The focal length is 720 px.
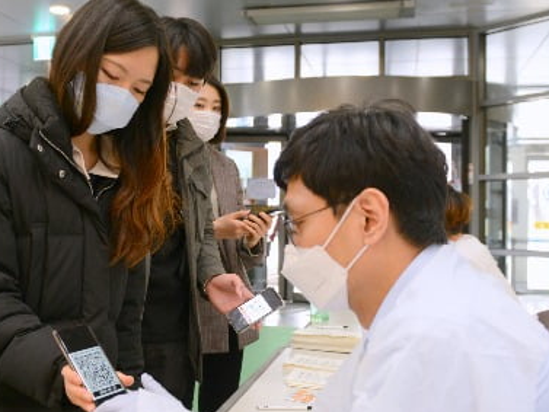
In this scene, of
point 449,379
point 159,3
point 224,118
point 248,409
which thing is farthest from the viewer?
point 159,3

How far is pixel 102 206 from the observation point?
4.98 feet

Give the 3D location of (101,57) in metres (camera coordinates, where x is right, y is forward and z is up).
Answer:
(-0.34, 1.42, 0.30)

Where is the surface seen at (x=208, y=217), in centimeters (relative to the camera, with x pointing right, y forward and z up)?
(-20, 219, -4)

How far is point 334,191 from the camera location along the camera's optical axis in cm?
106

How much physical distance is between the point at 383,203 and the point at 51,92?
0.74m

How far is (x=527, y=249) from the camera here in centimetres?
766

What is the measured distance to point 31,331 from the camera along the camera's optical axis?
121 cm

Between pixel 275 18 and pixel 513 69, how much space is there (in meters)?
2.64

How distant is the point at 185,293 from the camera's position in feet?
6.63

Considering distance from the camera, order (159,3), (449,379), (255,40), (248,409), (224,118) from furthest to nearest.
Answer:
(255,40), (159,3), (224,118), (248,409), (449,379)

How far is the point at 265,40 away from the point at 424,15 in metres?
1.88

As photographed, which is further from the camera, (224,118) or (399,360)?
(224,118)

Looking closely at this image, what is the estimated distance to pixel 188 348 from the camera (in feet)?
6.58

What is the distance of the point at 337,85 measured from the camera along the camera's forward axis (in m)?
7.76

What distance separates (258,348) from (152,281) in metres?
4.76

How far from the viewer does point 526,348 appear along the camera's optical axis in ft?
2.80

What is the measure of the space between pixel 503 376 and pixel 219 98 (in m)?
1.88

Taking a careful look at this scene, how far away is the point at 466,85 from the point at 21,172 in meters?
7.30

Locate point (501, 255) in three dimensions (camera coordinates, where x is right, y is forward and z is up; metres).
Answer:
(2.44, 7.92, -0.53)

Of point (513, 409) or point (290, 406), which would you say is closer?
point (513, 409)

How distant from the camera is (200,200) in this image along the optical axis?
2.08 m

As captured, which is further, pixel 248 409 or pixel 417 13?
pixel 417 13
